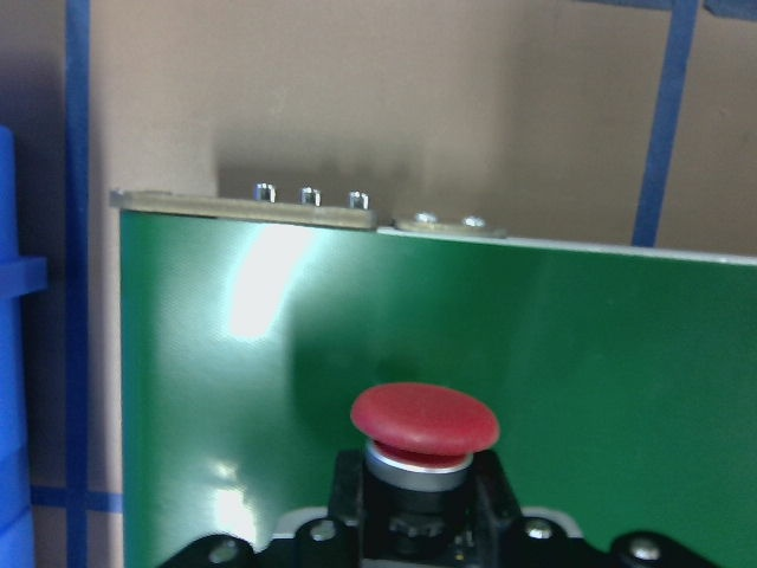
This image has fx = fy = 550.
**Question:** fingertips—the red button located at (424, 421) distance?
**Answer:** 24 mm.

